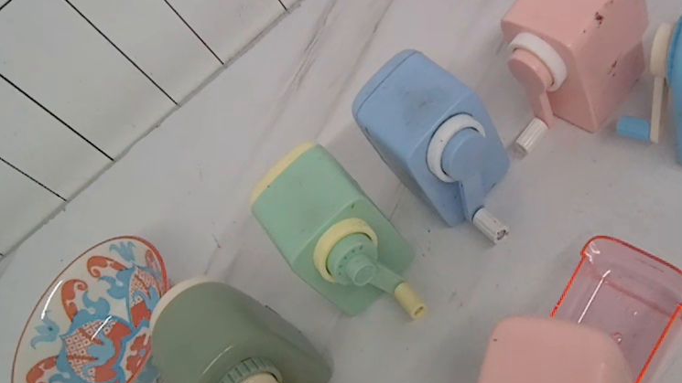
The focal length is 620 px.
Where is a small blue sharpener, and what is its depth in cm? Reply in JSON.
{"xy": [417, 126], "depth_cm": 31.6}
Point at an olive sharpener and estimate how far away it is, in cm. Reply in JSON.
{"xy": [235, 367], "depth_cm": 29.8}
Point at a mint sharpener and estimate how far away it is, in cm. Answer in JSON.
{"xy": [332, 223], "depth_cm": 31.2}
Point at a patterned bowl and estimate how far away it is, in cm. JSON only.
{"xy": [86, 337], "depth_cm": 42.1}
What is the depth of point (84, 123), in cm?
54.0
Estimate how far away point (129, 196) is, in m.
0.505
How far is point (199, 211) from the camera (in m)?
0.466
